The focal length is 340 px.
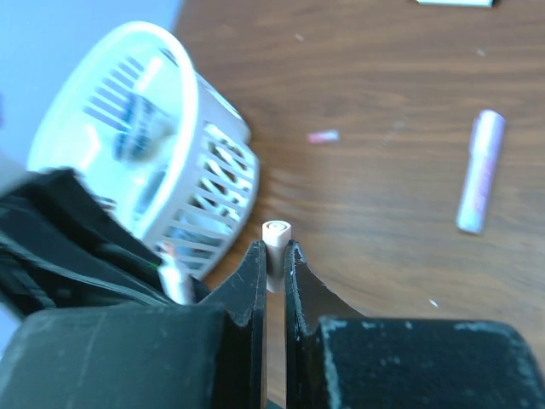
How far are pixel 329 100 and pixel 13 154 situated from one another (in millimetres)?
572

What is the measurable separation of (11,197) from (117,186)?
1.542 ft

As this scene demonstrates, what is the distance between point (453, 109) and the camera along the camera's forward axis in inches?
14.06

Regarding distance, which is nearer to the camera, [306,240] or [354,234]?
[354,234]

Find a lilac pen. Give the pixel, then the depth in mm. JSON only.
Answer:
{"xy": [479, 170], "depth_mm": 309}

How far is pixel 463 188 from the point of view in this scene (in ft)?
1.084

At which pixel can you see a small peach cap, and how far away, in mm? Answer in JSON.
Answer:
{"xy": [276, 232], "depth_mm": 137}

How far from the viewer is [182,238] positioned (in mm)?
416

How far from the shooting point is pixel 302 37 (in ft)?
1.699

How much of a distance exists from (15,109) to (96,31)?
22.4cm

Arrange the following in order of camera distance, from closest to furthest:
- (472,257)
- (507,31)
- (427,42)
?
1. (472,257)
2. (507,31)
3. (427,42)

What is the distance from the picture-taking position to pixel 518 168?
30.9 centimetres

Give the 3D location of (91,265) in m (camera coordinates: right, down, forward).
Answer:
(-0.104, 0.031, 0.185)

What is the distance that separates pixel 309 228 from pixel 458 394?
0.388m

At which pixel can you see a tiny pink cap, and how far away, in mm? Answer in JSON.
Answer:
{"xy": [324, 136], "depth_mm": 435}

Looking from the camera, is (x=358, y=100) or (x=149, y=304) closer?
(x=149, y=304)

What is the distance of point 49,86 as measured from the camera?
0.626m

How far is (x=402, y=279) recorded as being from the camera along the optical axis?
13.37 inches

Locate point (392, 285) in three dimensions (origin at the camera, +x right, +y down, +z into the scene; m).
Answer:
(0.117, 0.077, 0.344)

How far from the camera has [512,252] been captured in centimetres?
29.4
